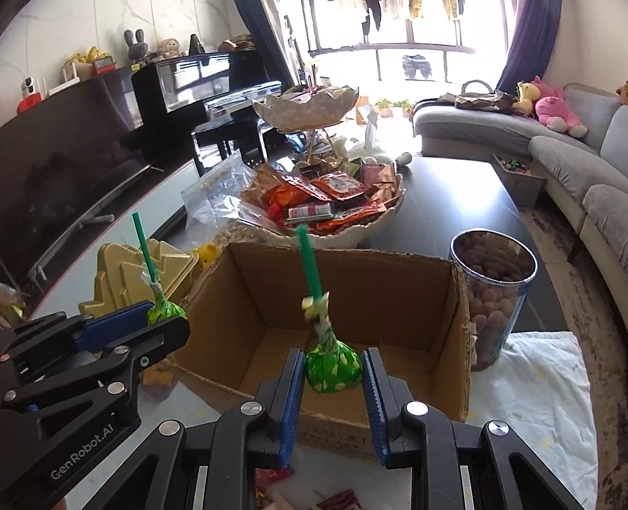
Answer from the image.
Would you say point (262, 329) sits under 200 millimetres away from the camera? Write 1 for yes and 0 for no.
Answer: 0
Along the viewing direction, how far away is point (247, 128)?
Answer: 180.9 centimetres
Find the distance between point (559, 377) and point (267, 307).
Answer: 39.3 centimetres
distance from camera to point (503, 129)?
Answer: 123.1 centimetres
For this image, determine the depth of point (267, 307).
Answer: 33.9 centimetres
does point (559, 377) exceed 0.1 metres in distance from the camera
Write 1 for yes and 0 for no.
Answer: 1
